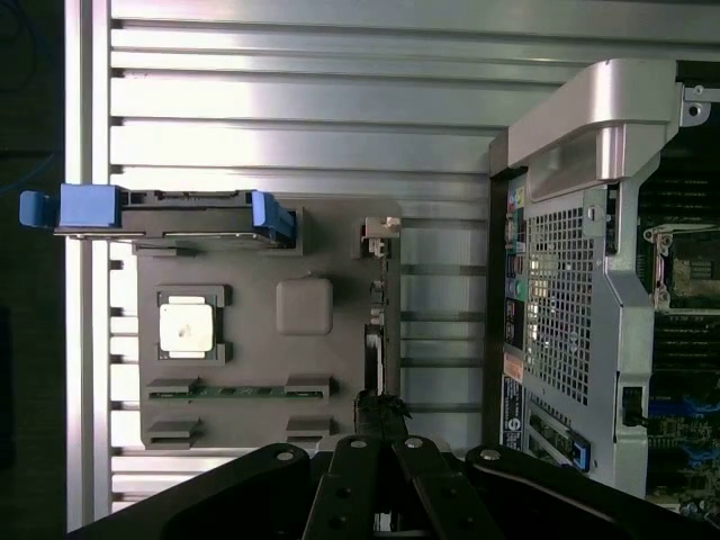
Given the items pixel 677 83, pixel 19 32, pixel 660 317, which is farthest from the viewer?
pixel 19 32

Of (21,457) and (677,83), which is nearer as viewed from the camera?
(677,83)

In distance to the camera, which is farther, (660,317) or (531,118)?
(660,317)

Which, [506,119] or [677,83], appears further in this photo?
[506,119]

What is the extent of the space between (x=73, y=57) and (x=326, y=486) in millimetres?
429

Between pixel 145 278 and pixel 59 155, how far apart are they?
118.8cm

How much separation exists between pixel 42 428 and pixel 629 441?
1548 millimetres

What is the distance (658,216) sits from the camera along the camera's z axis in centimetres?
36.3

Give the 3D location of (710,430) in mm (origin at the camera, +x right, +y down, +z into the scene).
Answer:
(298, 131, 371)

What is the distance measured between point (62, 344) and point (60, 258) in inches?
9.95

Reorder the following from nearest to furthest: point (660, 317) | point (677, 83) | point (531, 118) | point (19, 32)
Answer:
point (677, 83) → point (531, 118) → point (660, 317) → point (19, 32)

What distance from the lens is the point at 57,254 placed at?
127.4 cm

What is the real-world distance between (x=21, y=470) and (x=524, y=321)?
1560 millimetres

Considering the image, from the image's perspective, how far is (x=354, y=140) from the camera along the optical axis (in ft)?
1.229

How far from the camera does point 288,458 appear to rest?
3.90 inches

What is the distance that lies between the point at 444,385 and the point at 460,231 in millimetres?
134

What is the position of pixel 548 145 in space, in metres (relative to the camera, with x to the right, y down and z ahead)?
(0.112, -0.077, 0.261)

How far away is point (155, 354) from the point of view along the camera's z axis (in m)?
0.361

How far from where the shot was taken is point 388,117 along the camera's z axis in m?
0.375

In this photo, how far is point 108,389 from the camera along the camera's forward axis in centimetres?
37.6

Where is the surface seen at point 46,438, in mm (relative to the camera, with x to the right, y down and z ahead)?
(-915, 478, 1283)

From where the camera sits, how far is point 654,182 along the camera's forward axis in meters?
0.361

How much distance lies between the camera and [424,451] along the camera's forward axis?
10.6cm
